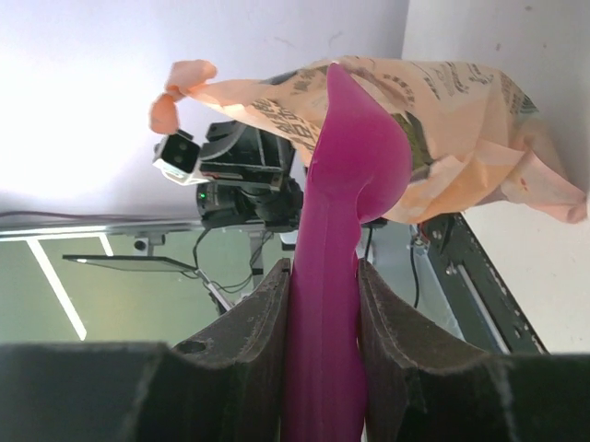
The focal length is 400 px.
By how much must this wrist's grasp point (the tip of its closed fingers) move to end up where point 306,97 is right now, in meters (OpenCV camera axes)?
(-0.004, -0.093, 0.094)

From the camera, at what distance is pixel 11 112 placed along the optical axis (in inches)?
32.37

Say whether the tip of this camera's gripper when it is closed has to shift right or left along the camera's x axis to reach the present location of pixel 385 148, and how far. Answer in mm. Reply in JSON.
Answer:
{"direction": "right", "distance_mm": 27}

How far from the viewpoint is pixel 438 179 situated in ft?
0.904

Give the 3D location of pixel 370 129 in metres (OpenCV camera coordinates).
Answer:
(0.032, -0.039, 0.166)

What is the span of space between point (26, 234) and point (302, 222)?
1019 millimetres

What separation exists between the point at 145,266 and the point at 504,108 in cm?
88.3

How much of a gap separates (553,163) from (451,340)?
0.929 ft

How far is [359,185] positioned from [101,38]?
76.4 cm

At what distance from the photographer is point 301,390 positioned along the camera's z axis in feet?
0.332

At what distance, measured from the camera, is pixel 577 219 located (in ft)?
0.960

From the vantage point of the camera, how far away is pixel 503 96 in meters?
0.277

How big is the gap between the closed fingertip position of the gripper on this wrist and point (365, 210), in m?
0.029

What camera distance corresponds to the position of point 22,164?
89.2 cm

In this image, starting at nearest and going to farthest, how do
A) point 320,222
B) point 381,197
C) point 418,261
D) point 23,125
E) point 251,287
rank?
point 320,222, point 381,197, point 418,261, point 23,125, point 251,287

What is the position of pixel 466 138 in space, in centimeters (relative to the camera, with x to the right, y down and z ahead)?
(11.8, -5.7, 26.3)

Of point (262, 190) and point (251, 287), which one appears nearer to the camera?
point (262, 190)

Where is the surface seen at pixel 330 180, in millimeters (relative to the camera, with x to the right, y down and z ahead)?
(14, -16, 155)

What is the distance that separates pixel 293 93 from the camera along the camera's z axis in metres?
0.248

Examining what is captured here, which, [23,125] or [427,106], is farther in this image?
[23,125]

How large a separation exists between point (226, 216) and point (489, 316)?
13.67 inches

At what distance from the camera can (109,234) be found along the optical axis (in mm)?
985

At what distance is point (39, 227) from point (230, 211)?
0.662 metres

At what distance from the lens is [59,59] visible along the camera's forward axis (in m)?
0.764

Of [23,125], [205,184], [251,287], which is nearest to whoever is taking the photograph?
[205,184]

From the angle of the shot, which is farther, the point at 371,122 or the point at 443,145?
the point at 443,145

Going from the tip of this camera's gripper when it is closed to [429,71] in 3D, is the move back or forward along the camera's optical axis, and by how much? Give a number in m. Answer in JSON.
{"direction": "forward", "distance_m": 0.113}
